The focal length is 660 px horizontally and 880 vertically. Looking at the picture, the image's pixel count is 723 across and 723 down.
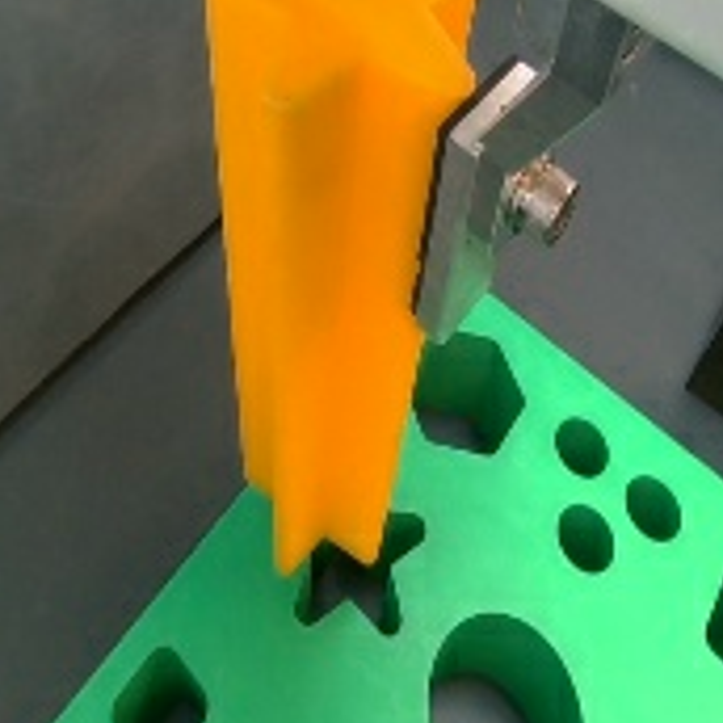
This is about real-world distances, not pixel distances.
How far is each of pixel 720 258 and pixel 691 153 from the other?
0.08m

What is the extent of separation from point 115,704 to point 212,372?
0.15 m

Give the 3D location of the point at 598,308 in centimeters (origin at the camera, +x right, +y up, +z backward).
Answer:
(13.4, 2.3, -38.4)

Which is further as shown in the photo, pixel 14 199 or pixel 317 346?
pixel 14 199

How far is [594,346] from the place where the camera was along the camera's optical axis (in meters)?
0.37

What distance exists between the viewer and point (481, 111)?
0.360 ft

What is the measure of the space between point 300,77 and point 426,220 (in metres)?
0.03

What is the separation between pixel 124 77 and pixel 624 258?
30.0cm

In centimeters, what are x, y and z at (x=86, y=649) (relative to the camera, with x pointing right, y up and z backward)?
(-11.7, -9.1, -27.2)

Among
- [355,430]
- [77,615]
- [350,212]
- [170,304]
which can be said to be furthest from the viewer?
[170,304]

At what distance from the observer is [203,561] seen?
0.24 meters

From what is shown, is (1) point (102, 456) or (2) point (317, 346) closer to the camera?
(2) point (317, 346)

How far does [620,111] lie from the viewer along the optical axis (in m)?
0.48

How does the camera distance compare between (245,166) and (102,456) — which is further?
(102,456)

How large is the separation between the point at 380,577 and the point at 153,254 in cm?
18.4

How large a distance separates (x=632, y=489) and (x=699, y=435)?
0.09 metres

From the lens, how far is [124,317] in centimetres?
35.6

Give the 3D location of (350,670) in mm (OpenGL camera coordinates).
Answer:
(-4, -80, -230)

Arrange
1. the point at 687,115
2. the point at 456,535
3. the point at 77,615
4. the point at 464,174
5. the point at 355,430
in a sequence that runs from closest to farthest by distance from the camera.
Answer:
the point at 464,174 → the point at 355,430 → the point at 456,535 → the point at 77,615 → the point at 687,115

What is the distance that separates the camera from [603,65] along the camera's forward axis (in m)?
0.10

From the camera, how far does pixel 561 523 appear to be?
27.2 cm

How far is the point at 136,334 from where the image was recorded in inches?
13.80

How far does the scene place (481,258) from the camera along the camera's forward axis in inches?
5.08
